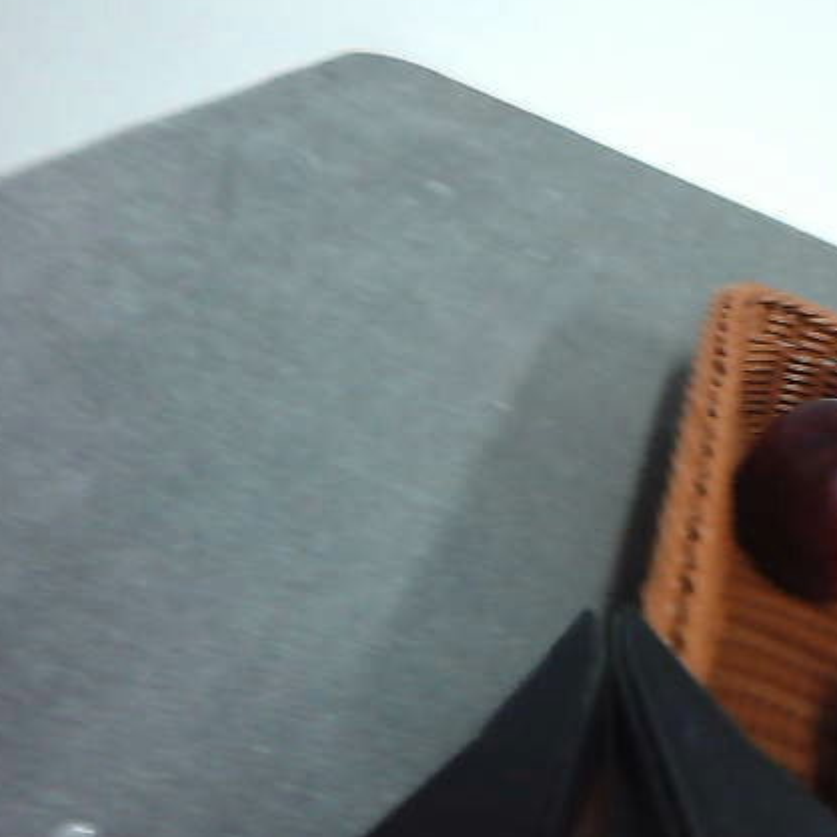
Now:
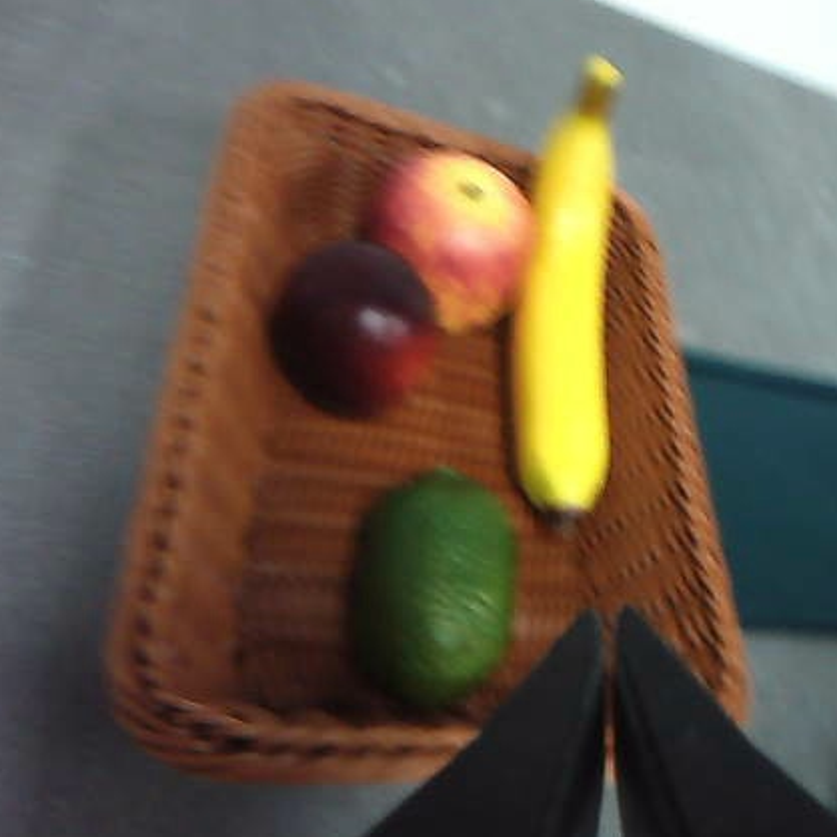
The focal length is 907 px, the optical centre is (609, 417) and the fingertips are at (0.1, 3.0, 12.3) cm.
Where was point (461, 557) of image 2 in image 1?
out of view
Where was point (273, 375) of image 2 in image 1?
[729, 539]
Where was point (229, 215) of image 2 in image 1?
[721, 370]
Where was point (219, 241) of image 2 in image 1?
[712, 389]
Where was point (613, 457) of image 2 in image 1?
out of view
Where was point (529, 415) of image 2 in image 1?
out of view
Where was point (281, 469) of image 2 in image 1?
[730, 629]
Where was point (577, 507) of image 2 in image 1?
out of view
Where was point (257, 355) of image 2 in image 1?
[722, 508]
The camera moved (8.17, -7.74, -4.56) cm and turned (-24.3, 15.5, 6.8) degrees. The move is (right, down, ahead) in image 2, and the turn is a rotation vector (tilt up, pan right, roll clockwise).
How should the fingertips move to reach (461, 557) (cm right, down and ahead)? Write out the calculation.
In image 1: out of view, so can't triangulate
Depth ≈ 29.5 cm
Right of the camera = (x - centre x) × depth / focal length = (461 - 609) × 29.5 / 907 = -4.8 cm
Down from the camera = (y - centre y) × depth / focal length = (557 - 417) × 29.5 / 907 = 4.6 cm
From the fingertips = (right, down, depth) - fingertips = (-4.8, 4.6, 29.5) - (0.1, 3.0, 12.3) = (-4.9, 1.6, 17.2) cm
Between the fingers? no
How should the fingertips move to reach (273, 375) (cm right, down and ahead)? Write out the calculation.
In image 1: (729, 539)
Lens distortion: small
With the camera's turn undone = (729, 539) rotated by (24.3, -15.5, -6.8) degrees = (469, 144)
Parallax in y = 144 - 375 = -231 px
Pixels from centre = 144 - 417 = -273 px
Depth = (focal length × move down - pixels from centre × move ahead) / parallax = (907 × (-7.74) - (-273) × (-4.56)) / (-231) = (-7020.18 - 1244.88) / (-231) = -8265.06 / (-231) = 35.8 cm
Right of the camera = (x - centre x) × depth / focal length = (273 - 609) × 35.8 / 907 = -13.3 cm
Down from the camera = (y - centre y) × depth / focal length = (375 - 417) × 35.8 / 907 = -1.7 cm
From the fingertips = (right, down, depth) - fingertips = (-13.3, -1.7, 35.8) - (0.1, 3.0, 12.3) = (-13.4, -4.7, 23.5) cm
Between the fingers? no
